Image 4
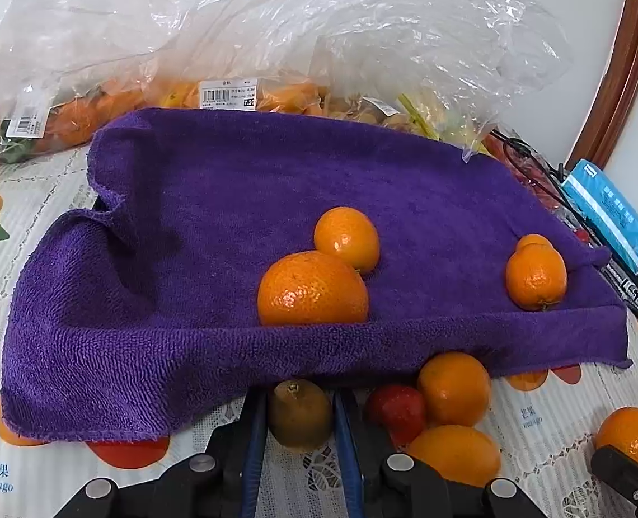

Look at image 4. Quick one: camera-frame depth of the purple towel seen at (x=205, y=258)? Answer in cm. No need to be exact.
~16 centimetres
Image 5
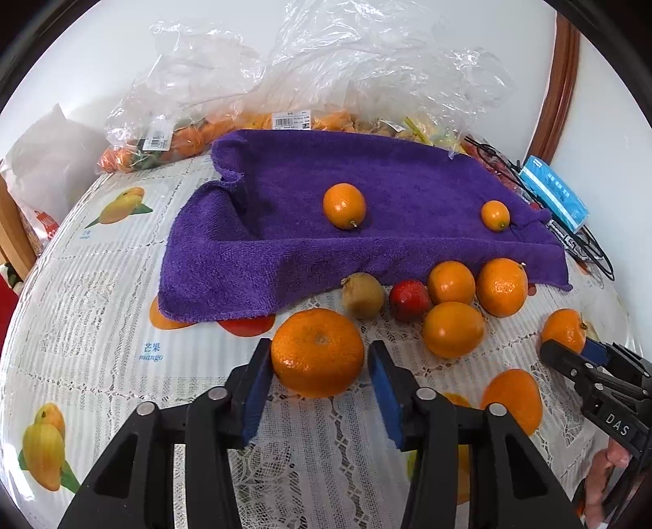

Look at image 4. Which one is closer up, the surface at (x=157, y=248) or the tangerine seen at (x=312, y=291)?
the tangerine seen at (x=312, y=291)
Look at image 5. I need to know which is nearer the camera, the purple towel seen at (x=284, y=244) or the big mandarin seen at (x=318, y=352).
the big mandarin
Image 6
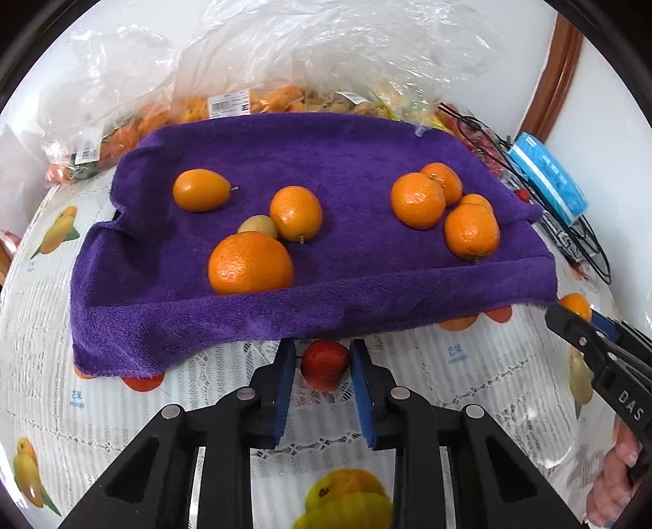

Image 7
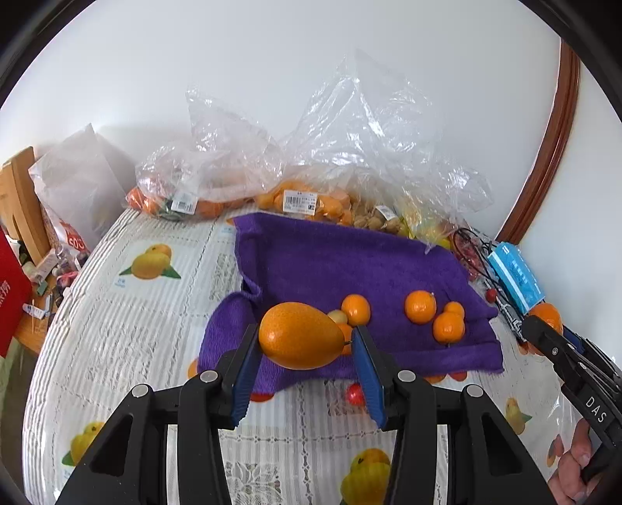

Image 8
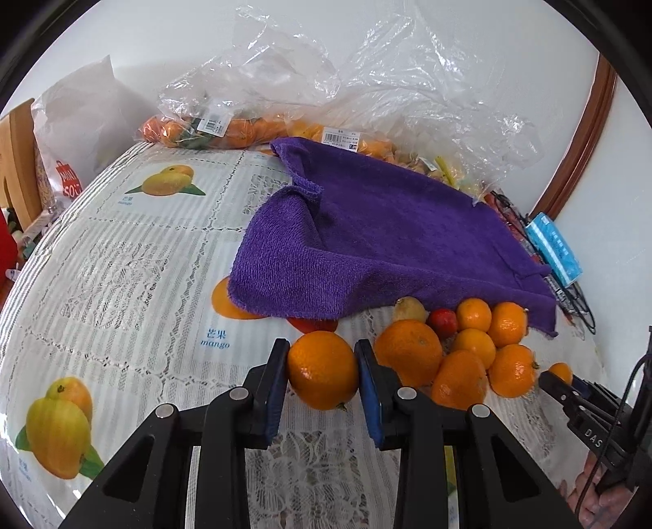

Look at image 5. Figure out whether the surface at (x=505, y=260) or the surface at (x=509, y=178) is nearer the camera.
the surface at (x=505, y=260)
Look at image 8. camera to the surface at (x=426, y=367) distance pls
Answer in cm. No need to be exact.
~12 centimetres
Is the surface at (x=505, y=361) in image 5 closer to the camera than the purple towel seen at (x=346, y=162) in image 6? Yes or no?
yes
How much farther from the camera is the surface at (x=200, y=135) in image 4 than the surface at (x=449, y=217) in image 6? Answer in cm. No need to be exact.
7 centimetres
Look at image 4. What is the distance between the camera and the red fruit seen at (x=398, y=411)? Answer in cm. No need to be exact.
~11 centimetres
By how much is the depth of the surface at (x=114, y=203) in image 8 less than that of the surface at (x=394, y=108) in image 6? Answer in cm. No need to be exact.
7 centimetres
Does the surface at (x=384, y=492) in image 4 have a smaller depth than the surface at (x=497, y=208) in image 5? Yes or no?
yes
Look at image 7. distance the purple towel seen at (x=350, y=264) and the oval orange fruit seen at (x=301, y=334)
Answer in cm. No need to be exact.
~25 centimetres
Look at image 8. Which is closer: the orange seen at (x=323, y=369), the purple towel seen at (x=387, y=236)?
the orange
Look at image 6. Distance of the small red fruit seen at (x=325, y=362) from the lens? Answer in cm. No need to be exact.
~11 centimetres
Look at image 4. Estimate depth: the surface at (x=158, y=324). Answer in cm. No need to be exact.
~13 centimetres
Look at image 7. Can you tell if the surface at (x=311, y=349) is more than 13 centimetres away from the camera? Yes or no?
no
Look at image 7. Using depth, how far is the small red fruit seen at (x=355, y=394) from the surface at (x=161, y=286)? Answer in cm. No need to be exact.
~24 centimetres
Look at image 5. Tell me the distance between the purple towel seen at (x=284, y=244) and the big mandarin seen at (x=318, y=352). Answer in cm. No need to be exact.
~5 centimetres
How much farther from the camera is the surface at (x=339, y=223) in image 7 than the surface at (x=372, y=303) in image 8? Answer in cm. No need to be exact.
24 centimetres
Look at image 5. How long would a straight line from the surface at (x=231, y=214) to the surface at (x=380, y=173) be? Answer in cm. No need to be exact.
~19 centimetres
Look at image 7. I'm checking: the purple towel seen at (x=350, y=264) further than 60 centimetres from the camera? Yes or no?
no
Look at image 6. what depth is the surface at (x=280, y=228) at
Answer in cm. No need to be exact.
~14 centimetres
